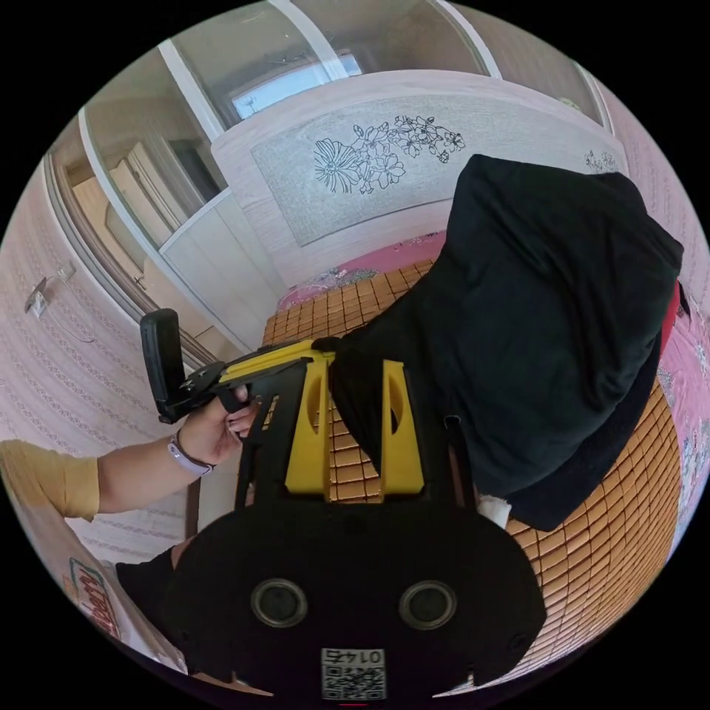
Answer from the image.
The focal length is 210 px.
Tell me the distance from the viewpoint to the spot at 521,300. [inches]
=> Roughly 4.9 inches.
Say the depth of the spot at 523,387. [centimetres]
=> Roughly 12.1 centimetres.
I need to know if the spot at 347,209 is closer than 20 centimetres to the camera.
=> No.
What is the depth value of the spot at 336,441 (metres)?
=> Roughly 0.278 metres.
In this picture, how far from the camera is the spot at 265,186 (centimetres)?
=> Roughly 36.9 centimetres.
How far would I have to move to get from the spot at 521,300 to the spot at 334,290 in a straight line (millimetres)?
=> Roughly 434 millimetres.
